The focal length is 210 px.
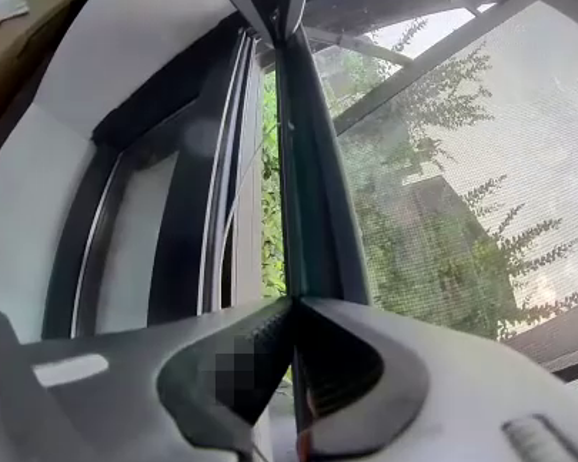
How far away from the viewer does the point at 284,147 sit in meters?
0.142

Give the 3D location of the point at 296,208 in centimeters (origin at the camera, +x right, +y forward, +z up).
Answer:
(0.4, 13.0, 1.3)

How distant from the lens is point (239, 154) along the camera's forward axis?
0.217 metres

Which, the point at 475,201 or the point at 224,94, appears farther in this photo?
the point at 475,201

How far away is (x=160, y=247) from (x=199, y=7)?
0.470m

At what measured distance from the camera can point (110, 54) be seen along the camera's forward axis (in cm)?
33.2

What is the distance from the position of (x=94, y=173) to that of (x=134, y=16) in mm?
523

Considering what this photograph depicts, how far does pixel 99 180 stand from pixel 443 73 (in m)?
1.064

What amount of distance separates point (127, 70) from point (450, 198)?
80.0 centimetres

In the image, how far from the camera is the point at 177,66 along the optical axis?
39.7 centimetres

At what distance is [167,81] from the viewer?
1.417 feet

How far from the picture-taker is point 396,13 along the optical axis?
294 millimetres

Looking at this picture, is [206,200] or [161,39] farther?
[161,39]

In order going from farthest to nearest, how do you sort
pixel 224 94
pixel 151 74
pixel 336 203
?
pixel 151 74
pixel 224 94
pixel 336 203

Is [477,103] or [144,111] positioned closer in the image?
[477,103]

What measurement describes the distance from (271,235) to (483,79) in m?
0.595

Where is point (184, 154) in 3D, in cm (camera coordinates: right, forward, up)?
(-12.9, 24.0, 9.0)

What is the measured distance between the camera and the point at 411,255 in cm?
40.1

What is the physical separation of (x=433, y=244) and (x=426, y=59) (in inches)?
17.50

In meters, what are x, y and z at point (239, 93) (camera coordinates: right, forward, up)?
(-0.069, 0.250, 0.182)

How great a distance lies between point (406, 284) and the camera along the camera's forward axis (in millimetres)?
400

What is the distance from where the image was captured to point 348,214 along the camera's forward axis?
121 mm

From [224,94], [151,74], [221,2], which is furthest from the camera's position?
[151,74]
